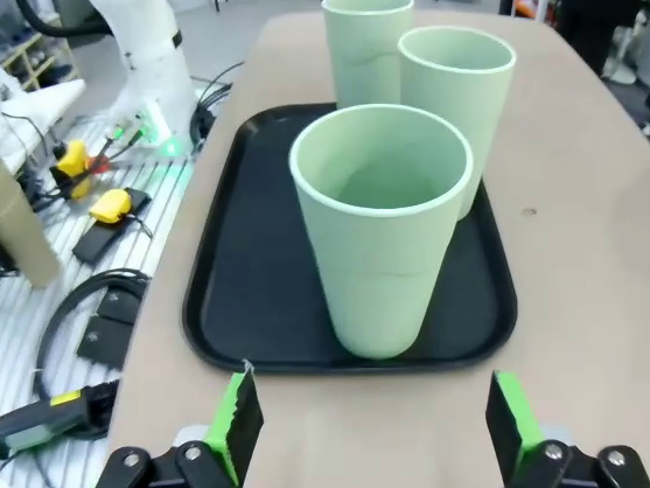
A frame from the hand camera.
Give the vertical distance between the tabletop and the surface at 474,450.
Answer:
It's 0.000 metres up.
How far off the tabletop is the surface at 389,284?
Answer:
Its height is 0.107 metres.
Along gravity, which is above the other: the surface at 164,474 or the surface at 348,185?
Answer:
It's the surface at 164,474.
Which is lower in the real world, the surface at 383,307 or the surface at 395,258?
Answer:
The surface at 383,307 is lower.
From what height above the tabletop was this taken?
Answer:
It's 0.282 metres up.
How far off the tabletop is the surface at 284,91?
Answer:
Its height is 0.000 metres.
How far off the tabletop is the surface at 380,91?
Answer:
Its height is 0.076 metres.
